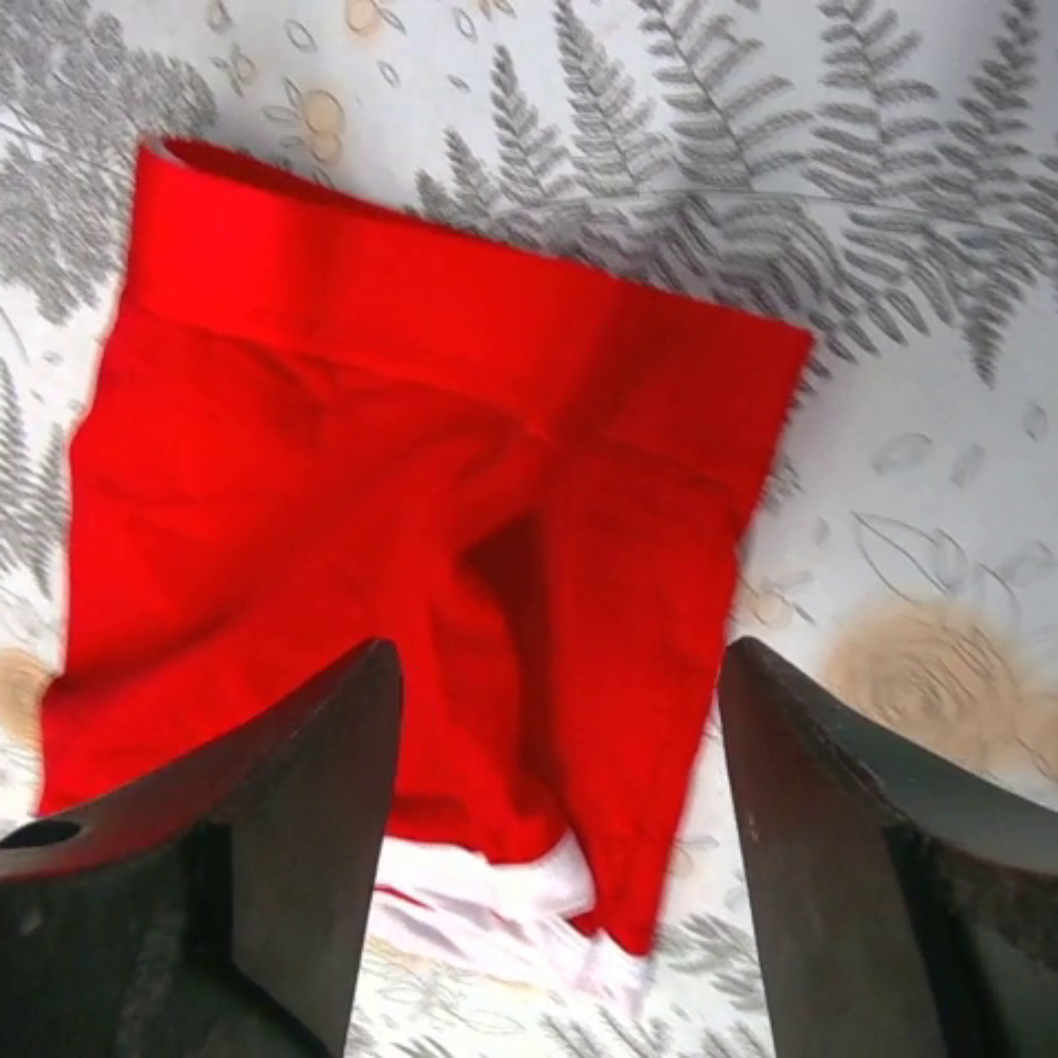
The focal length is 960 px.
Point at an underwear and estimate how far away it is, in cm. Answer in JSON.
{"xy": [422, 446], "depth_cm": 22.8}
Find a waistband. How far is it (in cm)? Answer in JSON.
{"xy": [272, 263], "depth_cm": 22.1}
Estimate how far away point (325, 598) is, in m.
0.243
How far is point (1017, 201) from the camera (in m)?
0.180
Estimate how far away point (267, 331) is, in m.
0.228
